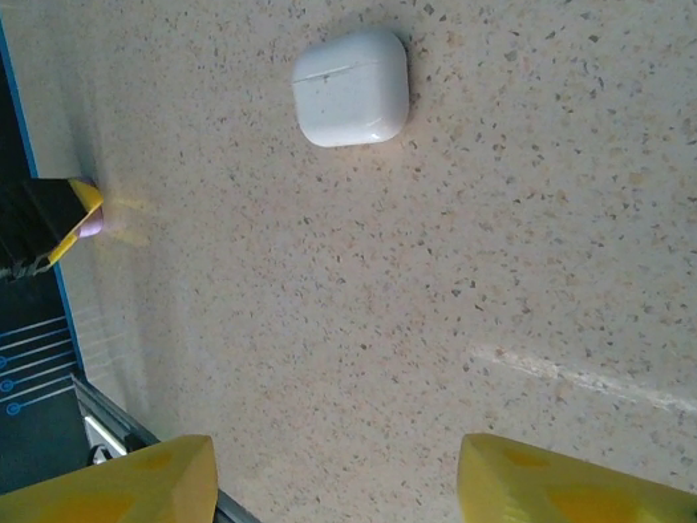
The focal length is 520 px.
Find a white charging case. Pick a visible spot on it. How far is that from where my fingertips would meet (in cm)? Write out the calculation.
Where the fingertips would meet: at (336, 459), depth ≈ 9.3 cm
White charging case: at (351, 81), depth ≈ 20.9 cm
Ahead = object depth - fingertip depth = 20.9 - 9.3 = 11.6 cm
Right of the fingertips ≈ 0.8 cm
Down from the fingertips ≈ -10.9 cm
Straight-line distance = √(ahead² + right² + down²) = √(11.6² + 0.8² + (-10.9)²) = 15.9 cm
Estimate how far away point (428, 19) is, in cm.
19.9
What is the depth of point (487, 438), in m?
0.09
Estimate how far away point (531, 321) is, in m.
0.20
